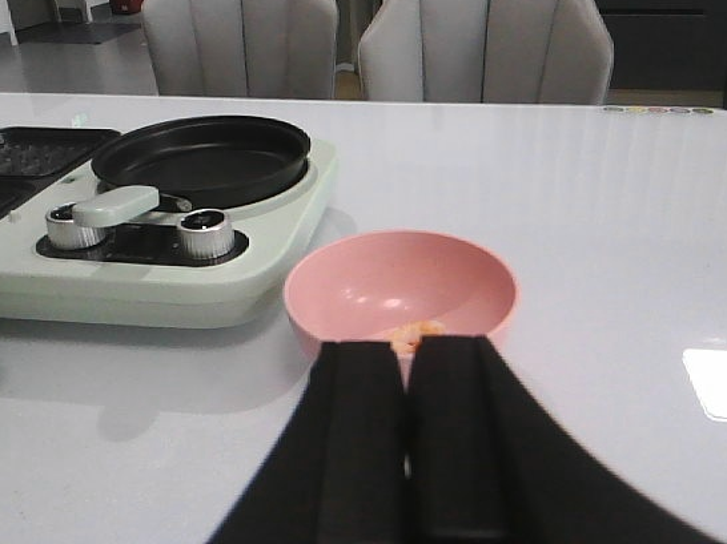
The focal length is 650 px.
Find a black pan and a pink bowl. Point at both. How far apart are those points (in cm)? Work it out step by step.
Black pan: pixel (212, 161), depth ≈ 55.5 cm
Pink bowl: pixel (372, 283), depth ≈ 42.1 cm
Offset in the image plane ≈ 16.5 cm
Depth offset = 55.5 − 42.1 = 13.4 cm
Straight-line distance = √(offset in the image plane² + depth offset²) = √(16.5² + 13.4²) = 21.3 cm
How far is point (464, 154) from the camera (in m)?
0.721
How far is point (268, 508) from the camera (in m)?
0.072
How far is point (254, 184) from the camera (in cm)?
46.3
